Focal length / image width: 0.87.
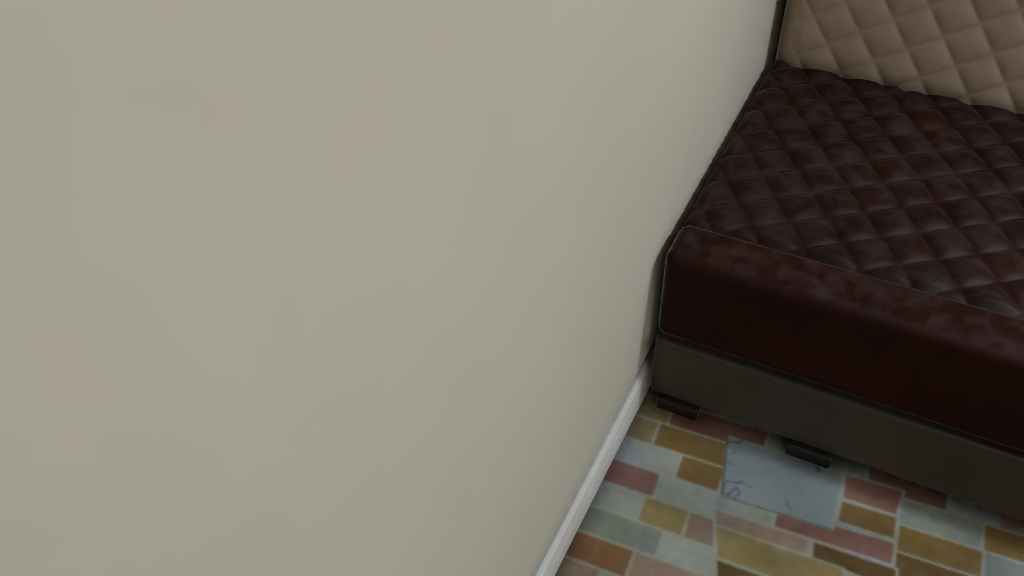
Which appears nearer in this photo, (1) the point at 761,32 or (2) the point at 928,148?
(2) the point at 928,148

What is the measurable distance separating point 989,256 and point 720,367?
0.516 metres

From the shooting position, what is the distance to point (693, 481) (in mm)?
1780

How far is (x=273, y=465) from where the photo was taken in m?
0.678

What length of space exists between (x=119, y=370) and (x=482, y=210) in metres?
0.449

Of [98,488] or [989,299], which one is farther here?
[989,299]

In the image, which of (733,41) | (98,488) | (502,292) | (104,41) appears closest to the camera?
(104,41)

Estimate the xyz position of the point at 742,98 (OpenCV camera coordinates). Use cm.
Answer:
(51.3, -42.2, 200.1)

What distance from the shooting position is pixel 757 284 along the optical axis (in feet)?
5.202

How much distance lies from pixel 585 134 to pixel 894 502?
108.3 centimetres

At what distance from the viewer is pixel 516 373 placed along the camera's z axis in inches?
44.86

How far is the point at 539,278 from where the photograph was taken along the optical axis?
1109 mm

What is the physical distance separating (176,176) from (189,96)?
4.4 cm

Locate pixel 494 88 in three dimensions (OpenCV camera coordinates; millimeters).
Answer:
(-16, -184, 830)

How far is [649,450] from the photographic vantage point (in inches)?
72.27

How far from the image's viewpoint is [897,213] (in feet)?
5.553

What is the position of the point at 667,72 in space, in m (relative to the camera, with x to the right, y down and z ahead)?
(0.236, -0.326, 1.361)

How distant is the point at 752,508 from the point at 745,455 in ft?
0.399

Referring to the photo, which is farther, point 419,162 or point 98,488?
point 419,162

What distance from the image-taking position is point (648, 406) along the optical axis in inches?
75.36

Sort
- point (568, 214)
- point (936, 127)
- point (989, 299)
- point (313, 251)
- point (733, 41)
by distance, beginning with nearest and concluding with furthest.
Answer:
point (313, 251) → point (568, 214) → point (989, 299) → point (733, 41) → point (936, 127)

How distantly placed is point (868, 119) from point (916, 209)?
11.65 inches

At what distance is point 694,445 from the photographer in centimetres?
184.0
